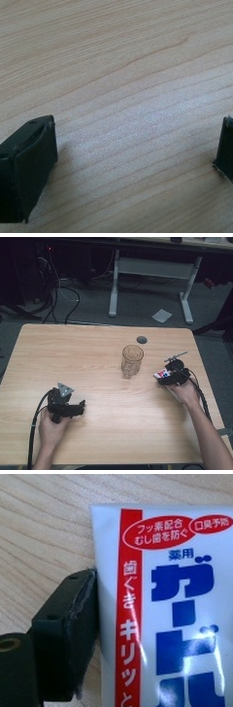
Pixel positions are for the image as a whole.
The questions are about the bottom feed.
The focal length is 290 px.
Looking through the camera, the point at (125, 606) is about 86 millimetres away.
The camera is separated from the point at (195, 638) by 80 millimetres.
As the crow flies, the white toothpaste tube at (174, 556) to the point at (125, 606) is 23 millimetres.
The image puts the white toothpaste tube at (174, 556) at a depth of 91 millimetres.
The image puts the point at (110, 572) at a depth of 93 millimetres.
